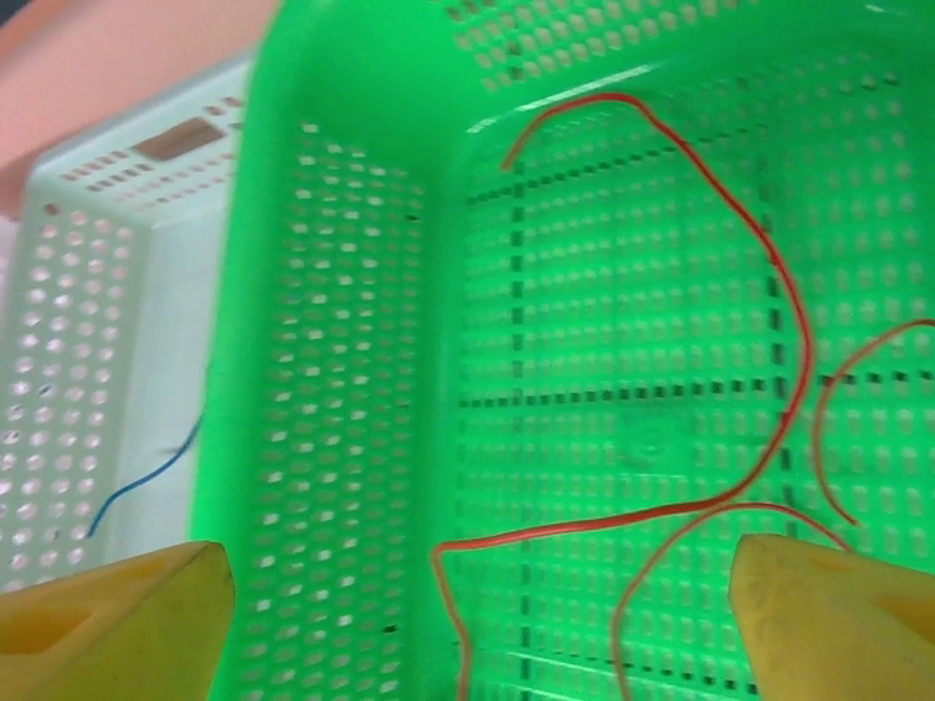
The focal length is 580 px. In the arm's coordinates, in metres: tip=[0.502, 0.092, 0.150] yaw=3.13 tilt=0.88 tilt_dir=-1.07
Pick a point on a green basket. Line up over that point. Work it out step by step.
Green basket: at (465, 349)
Where the gripper would land: (671, 538)
Error right in the picture ≈ -0.083 m
Error up in the picture ≈ 0.082 m
Picture right, in the arm's axes = (cos(yaw), sin(yaw)) = (cos(3.13), sin(3.13)) = (-1.000, 0.012)
Picture up, in the arm's axes = (-sin(yaw), cos(yaw)) = (-0.012, -1.000)
Move = error right × picture right + error up × picture up = -0.083 × (-1.000, 0.012) + 0.082 × (-0.012, -1.000) = (0.082, -0.083) m
New position = tip + move = (0.502, 0.092) + (0.082, -0.083) = (0.584, 0.009) m
Distance to move = √(0.082² + (-0.083)²) = 0.117 m
Lined up before the move (within 0.02 m)? 0.117 ≥ 0.02, so no
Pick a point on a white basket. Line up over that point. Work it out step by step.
White basket: at (108, 317)
Where the gripper would land: (671, 538)
Error right in the picture ≈ -0.355 m
Error up in the picture ≈ 0.144 m
Picture right, in the arm's axes = (cos(yaw), sin(yaw)) = (cos(3.13), sin(3.13)) = (-1.000, 0.012)
Picture up, in the arm's axes = (-sin(yaw), cos(yaw)) = (-0.012, -1.000)
Move = error right × picture right + error up × picture up = -0.355 × (-1.000, 0.012) + 0.144 × (-0.012, -1.000) = (0.353, -0.148) m
New position = tip + move = (0.502, 0.092) + (0.353, -0.148) = (0.855, -0.056) m
Distance to move = √(0.353² + (-0.148)²) = 0.383 m
Lined up before the move (within 0.02 m)? 0.383 ≥ 0.02, so no
